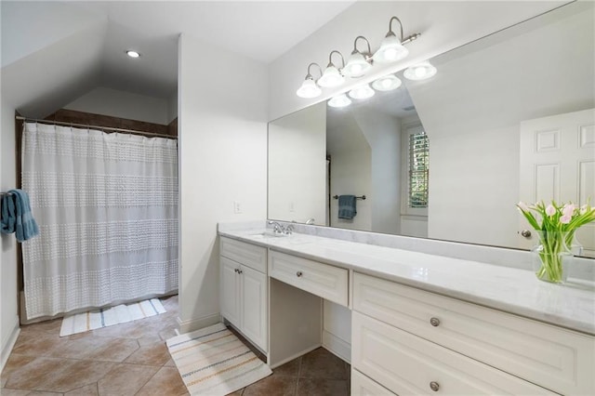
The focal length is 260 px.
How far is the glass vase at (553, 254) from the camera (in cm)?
92.1
